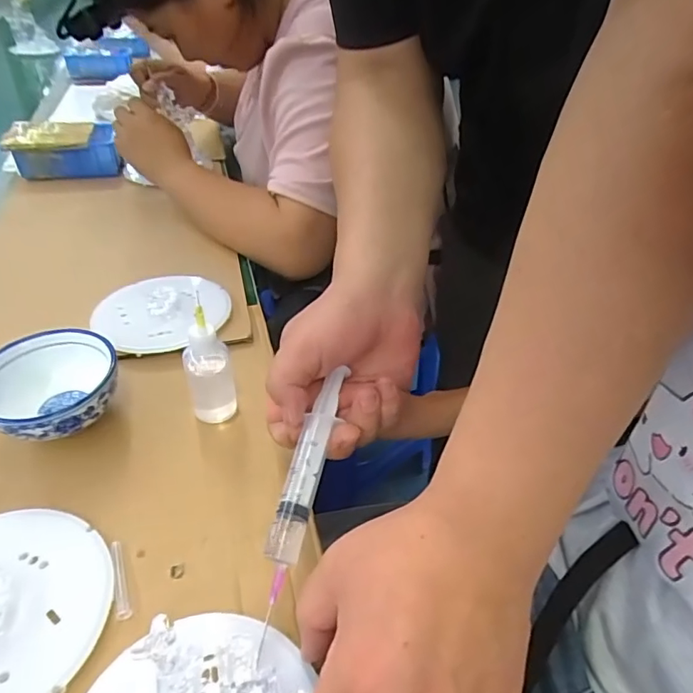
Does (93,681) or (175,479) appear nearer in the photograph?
(93,681)

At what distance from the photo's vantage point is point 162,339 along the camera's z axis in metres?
0.491

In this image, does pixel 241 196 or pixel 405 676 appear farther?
pixel 241 196

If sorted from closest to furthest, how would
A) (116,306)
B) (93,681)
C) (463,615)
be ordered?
(463,615) → (93,681) → (116,306)

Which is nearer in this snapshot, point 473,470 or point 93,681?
point 473,470

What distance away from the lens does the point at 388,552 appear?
0.819 ft

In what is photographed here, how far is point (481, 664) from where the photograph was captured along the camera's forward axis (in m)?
0.231

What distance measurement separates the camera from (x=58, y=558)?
0.325 metres

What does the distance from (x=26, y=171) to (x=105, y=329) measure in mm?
505

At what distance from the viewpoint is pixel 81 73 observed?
165.9cm

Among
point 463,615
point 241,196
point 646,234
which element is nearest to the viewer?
point 646,234

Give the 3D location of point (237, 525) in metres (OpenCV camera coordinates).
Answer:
(-0.076, 0.125, 0.363)

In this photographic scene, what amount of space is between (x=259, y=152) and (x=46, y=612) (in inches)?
26.20

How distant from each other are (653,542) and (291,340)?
25.6 centimetres

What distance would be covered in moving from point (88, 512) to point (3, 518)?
0.052m

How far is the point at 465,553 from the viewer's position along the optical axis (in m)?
0.234

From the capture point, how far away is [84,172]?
86.0 cm

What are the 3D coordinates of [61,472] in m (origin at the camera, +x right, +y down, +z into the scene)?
(-0.209, 0.093, 0.382)

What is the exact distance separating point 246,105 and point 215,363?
0.600 metres

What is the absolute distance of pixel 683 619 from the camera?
0.341 m

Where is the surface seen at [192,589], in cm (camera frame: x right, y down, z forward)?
(-9.6, 15.0, 32.2)

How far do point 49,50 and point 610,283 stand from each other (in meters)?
2.554

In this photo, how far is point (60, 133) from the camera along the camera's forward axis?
2.814 ft
